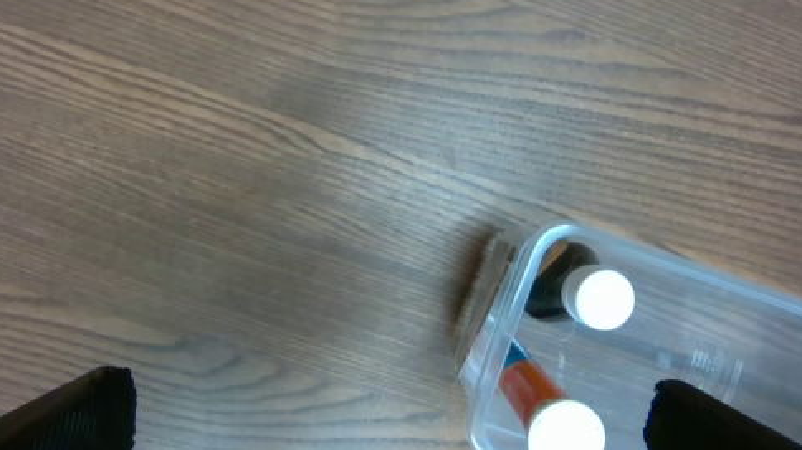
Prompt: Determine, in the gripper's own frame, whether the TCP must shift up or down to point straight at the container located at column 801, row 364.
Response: Down.

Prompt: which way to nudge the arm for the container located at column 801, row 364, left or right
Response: Right.

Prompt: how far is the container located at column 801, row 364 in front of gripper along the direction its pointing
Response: Roughly 23.6 centimeters.

